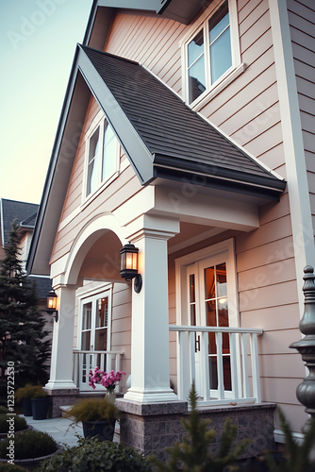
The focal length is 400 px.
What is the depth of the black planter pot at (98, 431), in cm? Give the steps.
Opposite edges: (82, 431), (114, 431)
Actual size ≈ 31.9 cm
Apparent size = 114 - 82 = 32 px
Distance from the camera = focal length × actual size / apparent size = 400 × 31.9 / 32 = 398.8 cm
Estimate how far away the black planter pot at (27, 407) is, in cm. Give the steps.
Opposite edges: (26, 398), (27, 416)
Actual size ≈ 31.4 cm
Apparent size = √((27 - 26)² + (416 - 398)²) = 18 px
Distance from the camera = focal length × actual size / apparent size = 400 × 31.4 / 18 = 697.8 cm
